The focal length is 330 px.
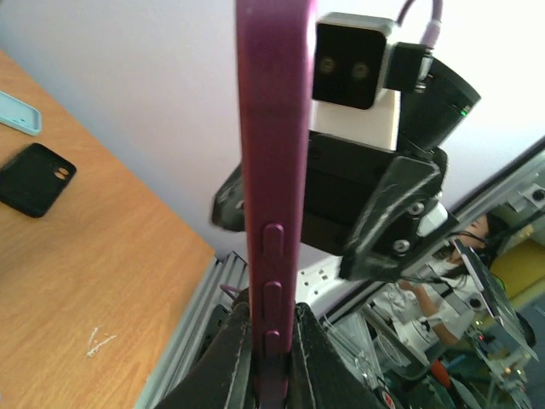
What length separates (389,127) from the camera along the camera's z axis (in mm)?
183

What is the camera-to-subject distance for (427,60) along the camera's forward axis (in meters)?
0.158

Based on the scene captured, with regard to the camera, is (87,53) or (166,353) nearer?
(166,353)

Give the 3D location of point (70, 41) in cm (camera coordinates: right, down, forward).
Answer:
(-41.3, -33.2, 68.2)

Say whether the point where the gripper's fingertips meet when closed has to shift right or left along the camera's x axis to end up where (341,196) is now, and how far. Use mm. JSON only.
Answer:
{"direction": "right", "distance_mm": 41}

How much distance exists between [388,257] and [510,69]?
0.658 metres

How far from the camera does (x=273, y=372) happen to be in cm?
7.7

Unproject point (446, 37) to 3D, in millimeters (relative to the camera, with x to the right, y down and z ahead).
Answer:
(330, -308, 616)

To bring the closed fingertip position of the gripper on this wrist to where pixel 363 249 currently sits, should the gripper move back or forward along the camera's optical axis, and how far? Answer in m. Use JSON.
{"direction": "forward", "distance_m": 0.031}

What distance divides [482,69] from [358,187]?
61.6cm

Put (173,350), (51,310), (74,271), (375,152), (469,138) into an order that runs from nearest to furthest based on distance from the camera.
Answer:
(375,152), (51,310), (74,271), (173,350), (469,138)

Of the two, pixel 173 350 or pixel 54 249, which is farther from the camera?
pixel 173 350

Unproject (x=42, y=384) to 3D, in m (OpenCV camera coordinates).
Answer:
(-0.216, 0.173, 0.313)

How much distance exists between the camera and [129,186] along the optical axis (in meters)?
0.668

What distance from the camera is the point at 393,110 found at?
177 mm

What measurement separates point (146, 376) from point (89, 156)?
42.5 centimetres

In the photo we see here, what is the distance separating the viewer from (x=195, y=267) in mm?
642

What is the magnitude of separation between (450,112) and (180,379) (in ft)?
1.407

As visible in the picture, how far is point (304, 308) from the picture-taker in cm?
8.7

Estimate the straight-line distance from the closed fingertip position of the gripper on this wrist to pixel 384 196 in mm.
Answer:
79

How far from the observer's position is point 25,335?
332mm

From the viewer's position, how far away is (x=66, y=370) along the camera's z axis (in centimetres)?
33.8

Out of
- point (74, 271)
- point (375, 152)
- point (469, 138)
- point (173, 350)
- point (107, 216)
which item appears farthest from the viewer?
point (469, 138)

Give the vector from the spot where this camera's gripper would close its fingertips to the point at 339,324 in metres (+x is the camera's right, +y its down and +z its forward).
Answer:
(0.194, 0.308, 0.836)

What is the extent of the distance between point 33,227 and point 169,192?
1.107 feet

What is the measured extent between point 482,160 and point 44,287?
0.777 meters

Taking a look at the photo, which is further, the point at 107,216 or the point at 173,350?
the point at 107,216
